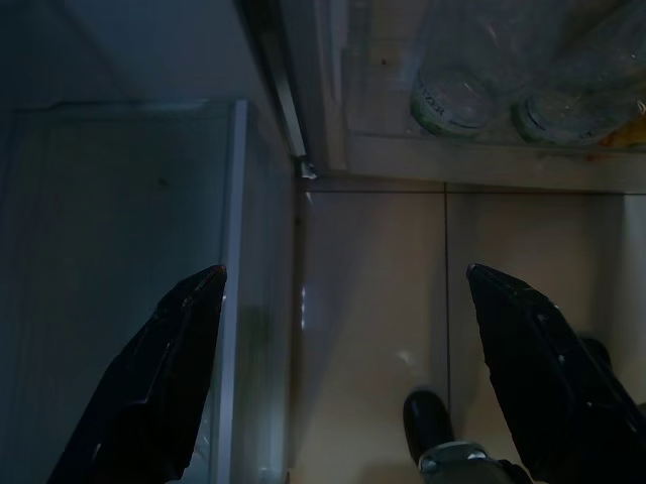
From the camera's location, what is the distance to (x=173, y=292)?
0.296ft

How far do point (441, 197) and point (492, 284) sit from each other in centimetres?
61.4

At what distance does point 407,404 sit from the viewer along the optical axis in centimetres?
63.0

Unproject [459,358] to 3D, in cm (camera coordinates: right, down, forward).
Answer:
(21.7, 18.4, 64.4)

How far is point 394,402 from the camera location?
0.636 m

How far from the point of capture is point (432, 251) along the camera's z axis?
26.33 inches

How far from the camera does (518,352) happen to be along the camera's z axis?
0.274 ft

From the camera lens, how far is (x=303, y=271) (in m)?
0.664

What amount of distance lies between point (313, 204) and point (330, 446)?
1.263 feet

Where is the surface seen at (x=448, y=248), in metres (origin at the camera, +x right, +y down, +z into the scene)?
(0.207, 0.010, 0.670)

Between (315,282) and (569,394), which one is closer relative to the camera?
(569,394)

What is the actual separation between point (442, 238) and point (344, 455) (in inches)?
14.84

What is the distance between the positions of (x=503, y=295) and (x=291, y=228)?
0.568 m

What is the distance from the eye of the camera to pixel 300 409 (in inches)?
24.94

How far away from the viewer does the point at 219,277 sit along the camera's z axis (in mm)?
104

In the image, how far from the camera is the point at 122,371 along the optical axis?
0.072 meters

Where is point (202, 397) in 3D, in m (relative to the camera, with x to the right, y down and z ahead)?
(-0.026, 0.034, 0.088)

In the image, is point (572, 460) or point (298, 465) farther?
point (298, 465)

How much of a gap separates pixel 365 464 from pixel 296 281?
0.990 ft

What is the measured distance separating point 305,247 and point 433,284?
0.218 m

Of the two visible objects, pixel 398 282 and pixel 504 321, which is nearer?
pixel 504 321
